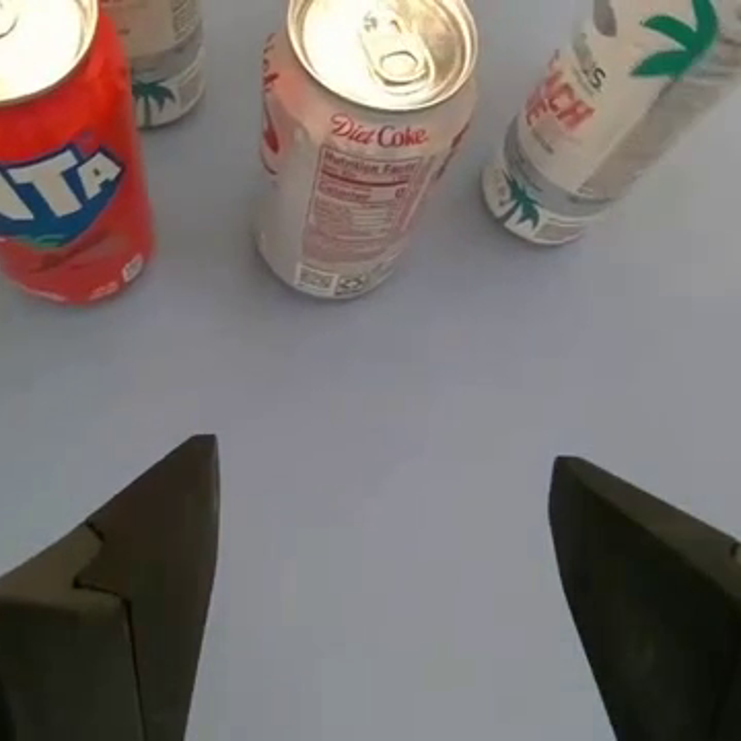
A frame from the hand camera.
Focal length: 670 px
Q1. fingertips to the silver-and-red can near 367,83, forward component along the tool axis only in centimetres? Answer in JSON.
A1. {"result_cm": 10.3}

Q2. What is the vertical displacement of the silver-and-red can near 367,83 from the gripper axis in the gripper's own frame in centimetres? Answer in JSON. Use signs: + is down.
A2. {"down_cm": -6.6}

